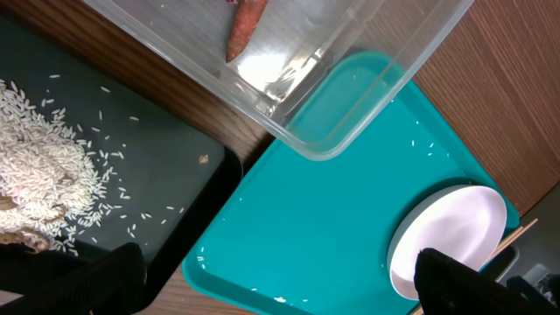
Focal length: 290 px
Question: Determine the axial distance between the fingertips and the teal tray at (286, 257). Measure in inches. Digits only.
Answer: 7.0

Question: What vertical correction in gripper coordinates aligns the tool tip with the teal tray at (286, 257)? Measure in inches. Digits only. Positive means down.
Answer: 7.0

